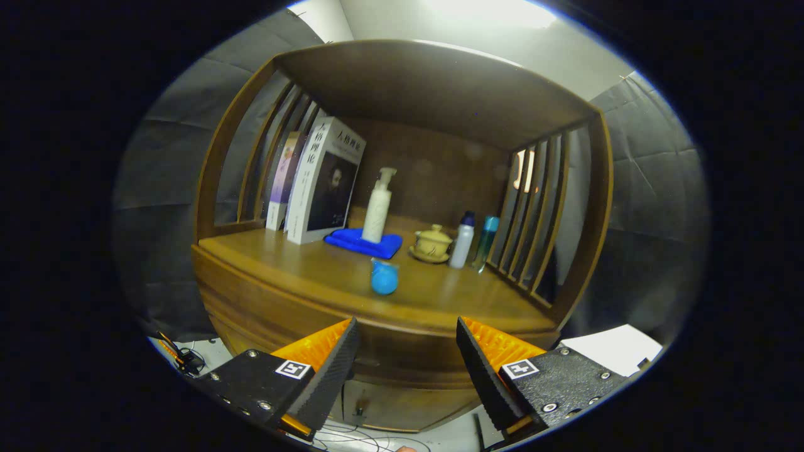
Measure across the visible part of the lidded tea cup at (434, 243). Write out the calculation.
Actual span ≈ 7.6 cm
Opposite edges: (415, 238), (450, 248)
Span in the image = √((450 − 415)² + (248 − 238)²) = 36 px
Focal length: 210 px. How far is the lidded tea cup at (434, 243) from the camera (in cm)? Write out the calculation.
Depth = focal length × actual span / span in the image = 210 × 7.6 / 36 = 44.3 cm
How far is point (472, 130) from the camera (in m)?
0.42
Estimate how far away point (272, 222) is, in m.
0.35
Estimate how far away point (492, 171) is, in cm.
50.3
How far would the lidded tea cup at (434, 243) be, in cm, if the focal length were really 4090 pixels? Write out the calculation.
Depth = focal length × actual span / span in the image = 4090 × 7.6 / 36 = 863.4 cm
